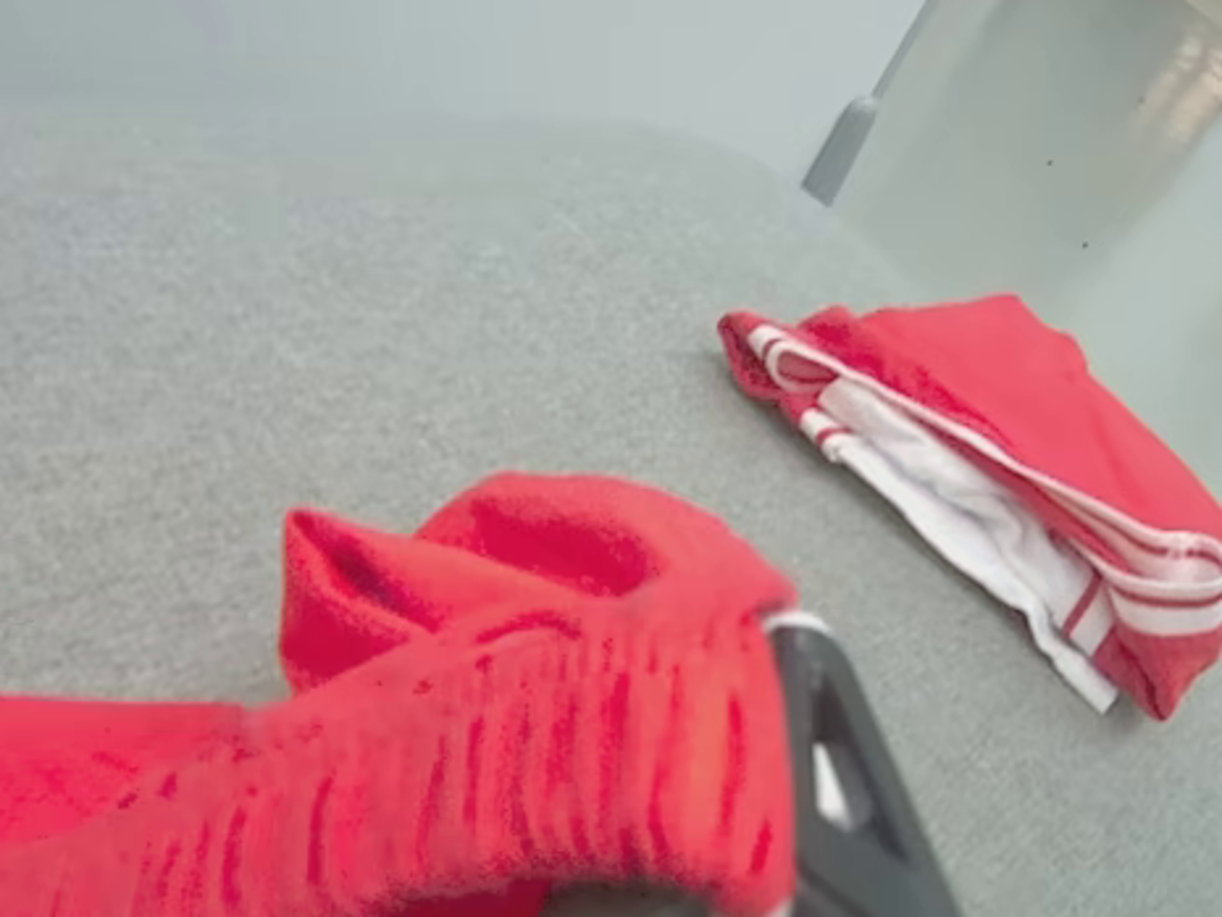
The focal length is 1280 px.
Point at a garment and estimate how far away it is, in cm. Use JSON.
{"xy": [947, 398], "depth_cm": 41.3}
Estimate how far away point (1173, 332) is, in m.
1.990
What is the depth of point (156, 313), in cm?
31.0
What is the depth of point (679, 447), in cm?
37.6
